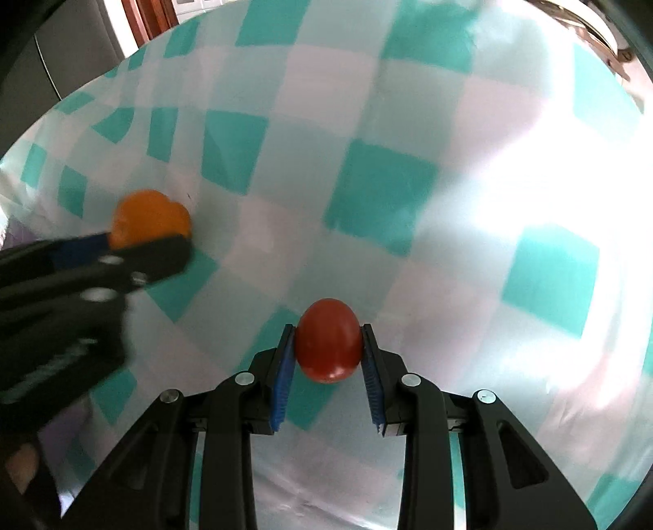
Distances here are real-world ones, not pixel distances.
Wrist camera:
Prompt: How far is the point at (469, 146) to the point at (308, 72)?
Response: approx. 9.9 cm

Prompt: Estimate how far from the lens the red tomato located at (328, 341) is.
Response: approx. 10.0 cm

Prompt: Find the depth of the point at (508, 256).
Response: approx. 10.0 cm

Prompt: Depth check: is the point at (469, 146) in front of the point at (382, 241) from the camera's point of view?
Response: yes

